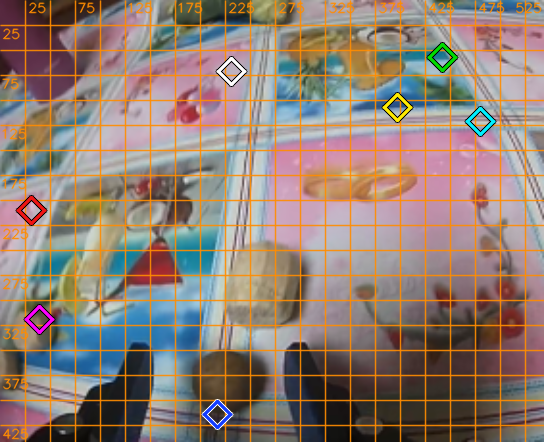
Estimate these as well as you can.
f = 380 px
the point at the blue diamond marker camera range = 4.9 in
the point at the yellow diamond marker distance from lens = 8.0 in
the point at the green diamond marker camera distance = 8.9 in
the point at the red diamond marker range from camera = 9.2 in
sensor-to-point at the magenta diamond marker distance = 6.2 in
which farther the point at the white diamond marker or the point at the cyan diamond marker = the point at the white diamond marker
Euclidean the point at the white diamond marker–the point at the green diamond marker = 6.1 in
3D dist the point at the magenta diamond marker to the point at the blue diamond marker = 4.1 in
